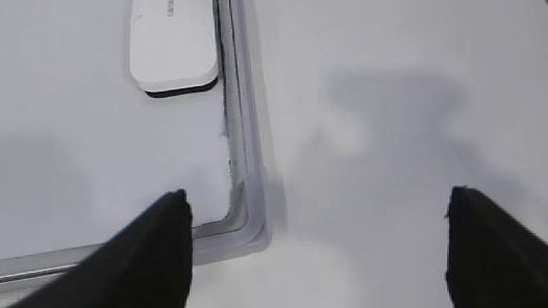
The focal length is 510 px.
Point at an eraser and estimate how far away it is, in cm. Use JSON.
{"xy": [174, 26], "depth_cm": 38.5}
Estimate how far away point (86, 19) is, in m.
0.417
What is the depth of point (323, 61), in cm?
39.0
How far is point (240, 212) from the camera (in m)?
0.307
